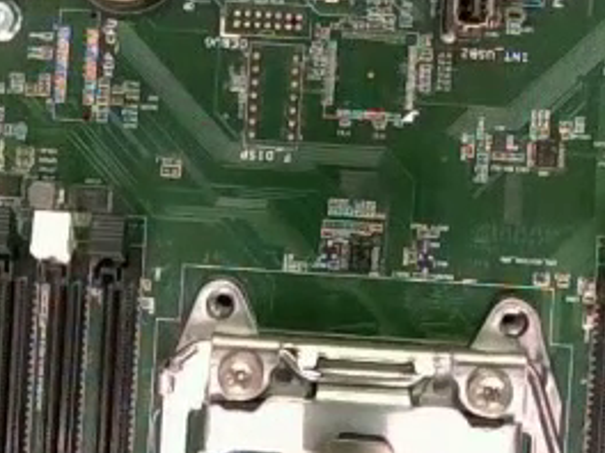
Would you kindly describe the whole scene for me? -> This is a close view of a green circuit board with many small electronic components and printed white markings. A shiny metal socket assembly with screws sits at the bottom, and dark memory slots, one with a white latch, are at the lower left.
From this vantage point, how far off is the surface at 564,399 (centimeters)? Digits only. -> 17.5
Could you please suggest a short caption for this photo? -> Close-up of a computer motherboard
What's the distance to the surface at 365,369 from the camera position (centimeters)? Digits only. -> 17.0
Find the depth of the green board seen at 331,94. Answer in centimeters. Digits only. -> 17.4
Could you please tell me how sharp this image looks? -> The image looks somewhat soft and low in resolution, so the small printed markings are hard to read.
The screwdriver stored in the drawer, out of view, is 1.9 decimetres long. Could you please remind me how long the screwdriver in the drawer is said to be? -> The screwdriver is said to be 1.9 decimetres long.
